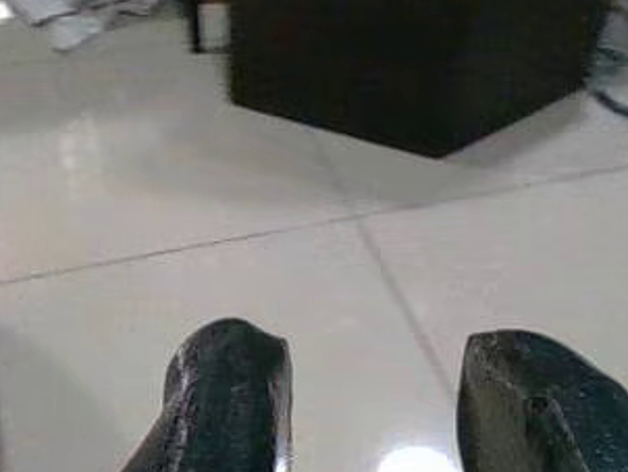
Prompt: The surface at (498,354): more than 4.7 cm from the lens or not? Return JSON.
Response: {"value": true}

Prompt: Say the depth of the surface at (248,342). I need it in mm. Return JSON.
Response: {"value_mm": 85}

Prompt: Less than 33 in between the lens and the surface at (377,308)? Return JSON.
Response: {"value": false}

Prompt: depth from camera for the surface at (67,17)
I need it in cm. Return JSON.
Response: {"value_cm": 150.5}

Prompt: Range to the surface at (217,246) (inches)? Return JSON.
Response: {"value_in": 44.2}

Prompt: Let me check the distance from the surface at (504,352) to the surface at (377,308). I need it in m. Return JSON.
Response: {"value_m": 0.971}

